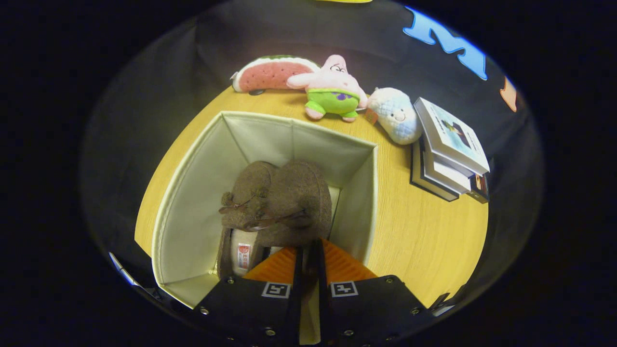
Query: between point [285, 260] and point [435, 212] which is further from camera
Tell me briefly.
Result: Farther: point [435, 212]
Query: How far away does point [444, 221] sit from the point where this was shot? Tell me briefly.
Result: It's roughly 11.7 in from the lens.
Query: How do point [206, 142] and point [420, 127] compare, which is closer to the camera? Tell me briefly.
Result: It's point [206, 142].
Query: Is point [202, 236] nearer than 2.9 in to the camera or not? Yes or no?
Result: no
